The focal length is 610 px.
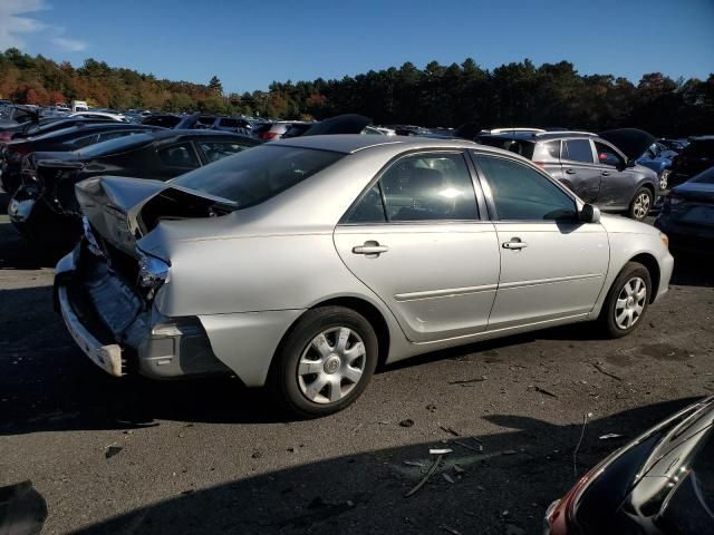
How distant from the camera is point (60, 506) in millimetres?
2752

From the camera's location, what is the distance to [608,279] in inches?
195

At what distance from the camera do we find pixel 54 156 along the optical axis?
280 inches

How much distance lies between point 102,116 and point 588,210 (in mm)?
20691

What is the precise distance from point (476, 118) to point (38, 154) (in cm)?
6667

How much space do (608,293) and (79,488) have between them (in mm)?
4102

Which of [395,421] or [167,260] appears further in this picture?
[395,421]

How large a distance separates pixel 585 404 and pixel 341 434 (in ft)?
5.54

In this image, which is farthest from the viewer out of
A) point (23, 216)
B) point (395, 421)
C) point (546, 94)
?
point (546, 94)

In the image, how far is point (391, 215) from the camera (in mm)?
3830

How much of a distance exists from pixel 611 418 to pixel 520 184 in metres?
1.76

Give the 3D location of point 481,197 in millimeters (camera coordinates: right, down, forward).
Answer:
(866, -485, 4258)

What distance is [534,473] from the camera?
10.5ft

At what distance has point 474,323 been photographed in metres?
4.22

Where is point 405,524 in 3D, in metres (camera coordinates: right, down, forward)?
(0.22, 1.14, 2.72)

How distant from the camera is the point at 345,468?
124 inches

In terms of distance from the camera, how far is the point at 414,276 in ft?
12.4

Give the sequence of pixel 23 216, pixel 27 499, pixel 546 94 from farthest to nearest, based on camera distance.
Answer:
pixel 546 94 > pixel 23 216 > pixel 27 499

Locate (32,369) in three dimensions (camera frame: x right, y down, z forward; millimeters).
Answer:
(-2198, 692, 4148)

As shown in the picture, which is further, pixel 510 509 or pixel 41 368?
pixel 41 368

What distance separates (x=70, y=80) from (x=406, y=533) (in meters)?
89.6

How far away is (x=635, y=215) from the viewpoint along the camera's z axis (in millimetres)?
12375

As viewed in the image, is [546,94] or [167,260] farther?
[546,94]
